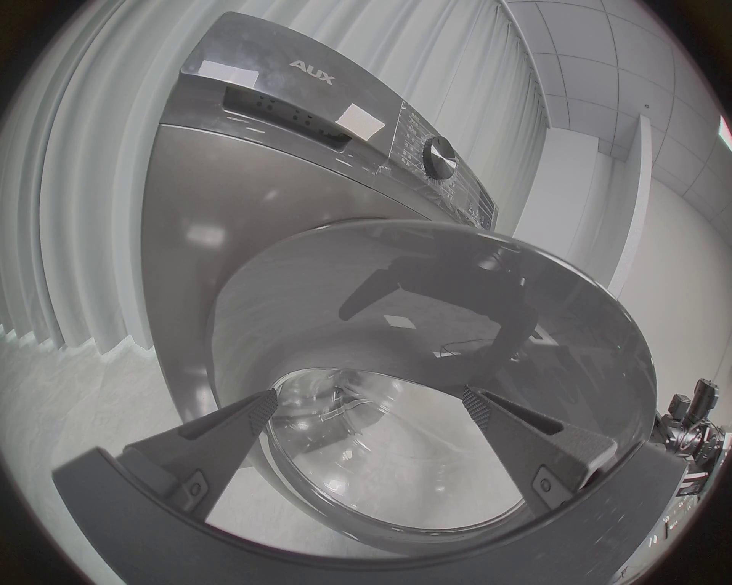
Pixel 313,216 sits 0.194 metres from the camera.
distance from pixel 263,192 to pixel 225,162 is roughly 0.044 metres
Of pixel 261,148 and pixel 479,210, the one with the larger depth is pixel 479,210.
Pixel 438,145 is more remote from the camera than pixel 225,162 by 0.092 metres.
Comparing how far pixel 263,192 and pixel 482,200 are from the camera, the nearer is pixel 263,192.
